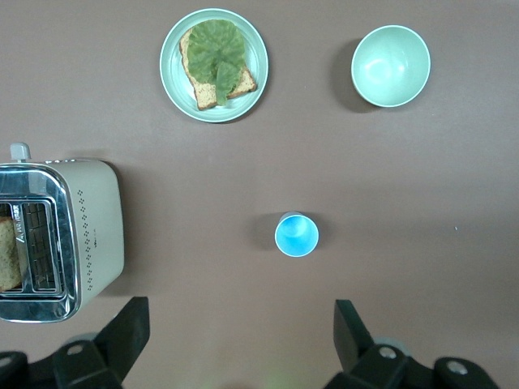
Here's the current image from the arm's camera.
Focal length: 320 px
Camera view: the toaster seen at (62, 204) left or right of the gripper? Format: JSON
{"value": "left"}
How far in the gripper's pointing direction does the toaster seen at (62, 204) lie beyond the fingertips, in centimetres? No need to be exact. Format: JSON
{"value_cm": 30}
